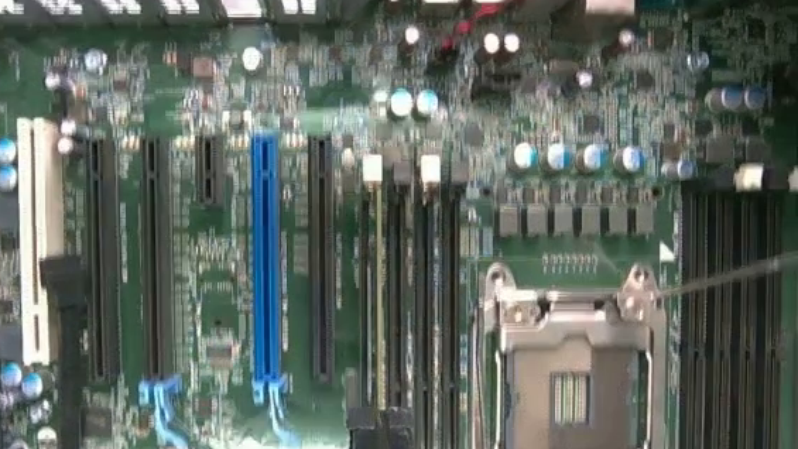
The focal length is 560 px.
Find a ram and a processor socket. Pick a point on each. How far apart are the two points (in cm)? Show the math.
Ram: pixel (376, 292), depth: about 21.2 cm
Processor socket: pixel (574, 388), depth: about 21.4 cm
Gap in the image plane: about 8.5 cm
Depth gap = 21.4 - 21.2 = 0.2 cm
Distance = sqrt(gap in the image plane^2 + depth gap^2) = sqrt(8.5^2 + 0.2^2) = 8.5 cm
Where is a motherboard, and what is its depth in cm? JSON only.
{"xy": [218, 92], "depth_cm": 21.0}
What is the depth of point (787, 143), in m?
0.216
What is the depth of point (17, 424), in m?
0.212
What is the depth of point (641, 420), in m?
0.215
